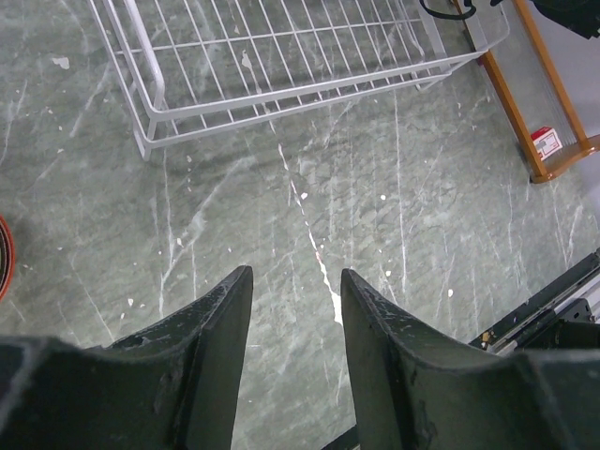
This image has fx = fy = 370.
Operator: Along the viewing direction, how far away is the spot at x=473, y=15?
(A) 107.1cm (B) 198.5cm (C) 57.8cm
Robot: C
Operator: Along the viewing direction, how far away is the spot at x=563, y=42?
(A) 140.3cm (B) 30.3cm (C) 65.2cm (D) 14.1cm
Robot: C
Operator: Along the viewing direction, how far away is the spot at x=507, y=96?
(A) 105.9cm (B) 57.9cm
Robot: B
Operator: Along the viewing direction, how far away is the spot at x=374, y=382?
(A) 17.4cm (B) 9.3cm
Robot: B
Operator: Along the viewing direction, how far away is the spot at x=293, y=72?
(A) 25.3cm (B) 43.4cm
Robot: B
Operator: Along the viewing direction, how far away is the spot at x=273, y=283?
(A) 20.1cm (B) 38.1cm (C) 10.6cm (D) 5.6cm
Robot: B
